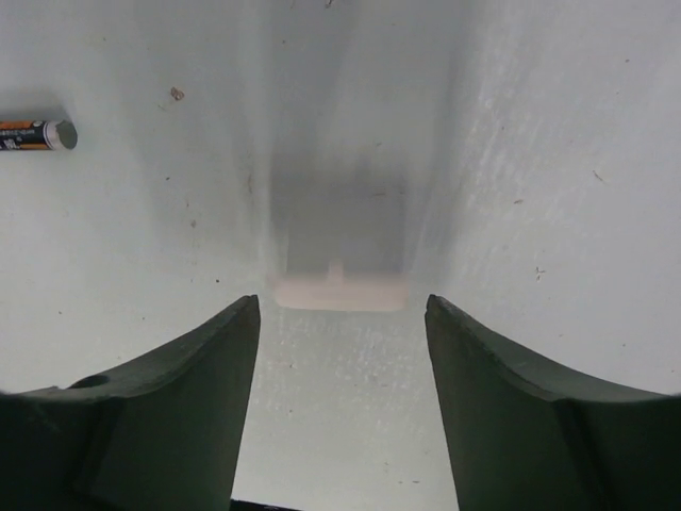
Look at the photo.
Is the separation between the dark battery seen at (19, 135) and the tool tip below 4.9 centimeters?
Answer: Nope.
